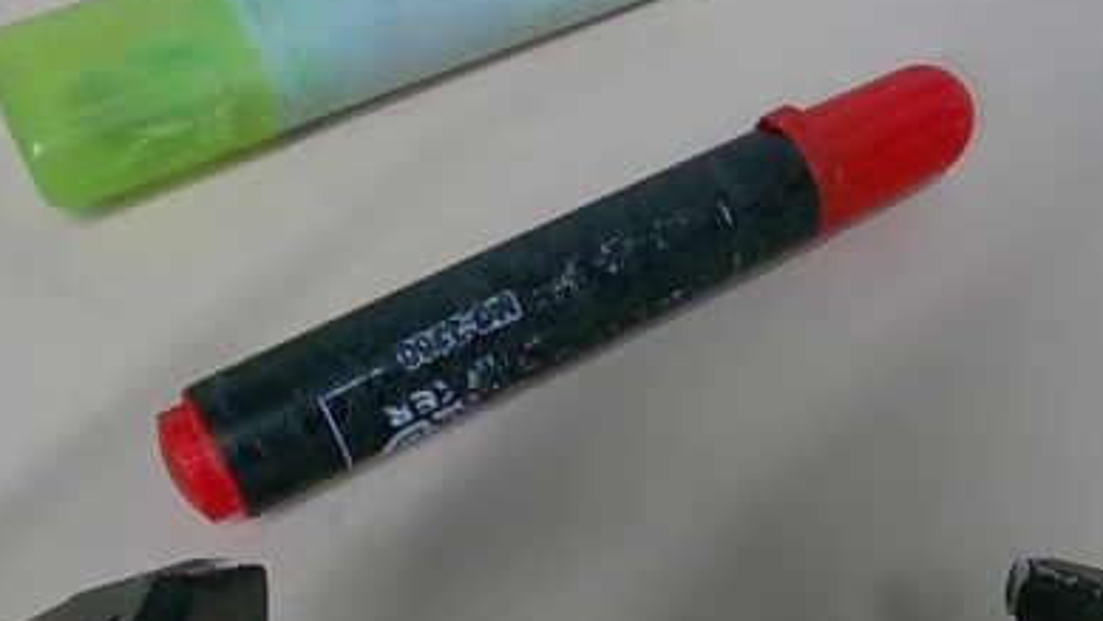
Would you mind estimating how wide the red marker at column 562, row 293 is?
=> 1.8cm
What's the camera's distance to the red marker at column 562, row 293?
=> 13.9cm
